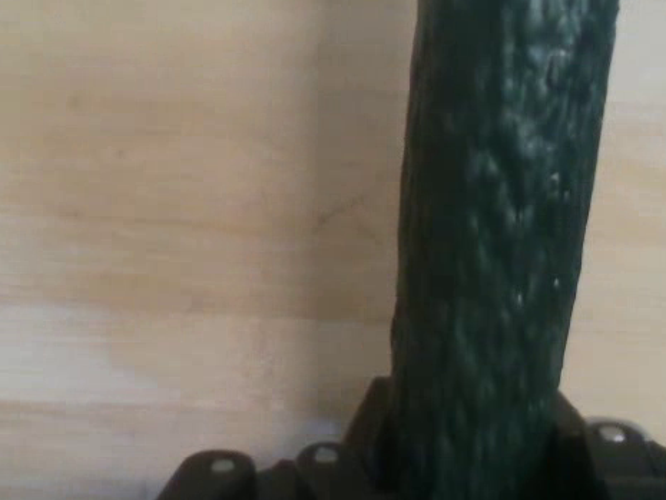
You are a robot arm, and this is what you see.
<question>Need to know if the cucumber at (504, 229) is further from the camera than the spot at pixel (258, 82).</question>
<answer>no</answer>
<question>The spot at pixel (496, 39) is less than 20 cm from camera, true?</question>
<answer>yes</answer>
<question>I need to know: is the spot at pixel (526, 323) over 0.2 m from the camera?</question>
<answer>no</answer>
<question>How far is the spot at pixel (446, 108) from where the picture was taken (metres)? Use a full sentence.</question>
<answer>From where the picture was taken, the spot at pixel (446, 108) is about 0.133 m away.</answer>
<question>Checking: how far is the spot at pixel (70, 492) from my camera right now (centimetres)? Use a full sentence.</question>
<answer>The distance between the lens and the spot at pixel (70, 492) is 16.9 cm.</answer>
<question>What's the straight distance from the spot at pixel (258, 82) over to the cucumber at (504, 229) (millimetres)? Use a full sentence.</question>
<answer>Measured in 3D, the distance from the spot at pixel (258, 82) to the cucumber at (504, 229) is 76 mm.</answer>
